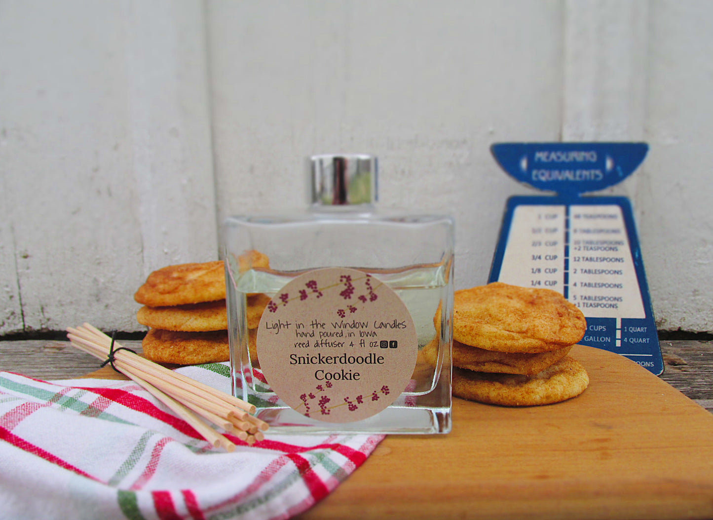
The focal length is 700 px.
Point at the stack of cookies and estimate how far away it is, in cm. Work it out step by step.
Position in the image: (515, 346)
Edge pixels: (436, 327), (586, 372)
Size in pixels = √((586 - 436)² + (372 - 327)²) = 157 px
Physical size ≈ 6.2 cm
Depth = focal length · physical size / size in pixels = 700 · 6.2 / 157 = 27.6 cm
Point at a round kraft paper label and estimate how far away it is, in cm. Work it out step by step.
Position in the image: (336, 344)
Edge pixels: (261, 322), (413, 367)
Size in pixels = √((413 - 261)² + (367 - 322)²) = 159 px
Physical size ≈ 5.7 cm
Depth = focal length · physical size / size in pixels = 700 · 5.7 / 159 = 25.1 cm
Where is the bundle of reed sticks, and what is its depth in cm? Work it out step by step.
Position in the image: (177, 391)
Edge pixels: (67, 329), (261, 440)
Size in pixels = √((261 - 67)² + (440 - 329)²) = 224 px
Physical size ≈ 8.4 cm
Depth = focal length · physical size / size in pixels = 700 · 8.4 / 224 = 26.2 cm
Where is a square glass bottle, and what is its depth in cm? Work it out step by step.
Position in the image: (343, 310)
Edge pixels: (311, 158), (368, 432)
Size in pixels = √((368 - 311)² + (432 - 158)²) = 280 px
Physical size ≈ 10.0 cm
Depth = focal length · physical size / size in pixels = 700 · 10.0 / 280 = 25.0 cm
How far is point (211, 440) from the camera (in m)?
0.24
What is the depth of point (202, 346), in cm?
33.0
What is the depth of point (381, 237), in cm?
24.1
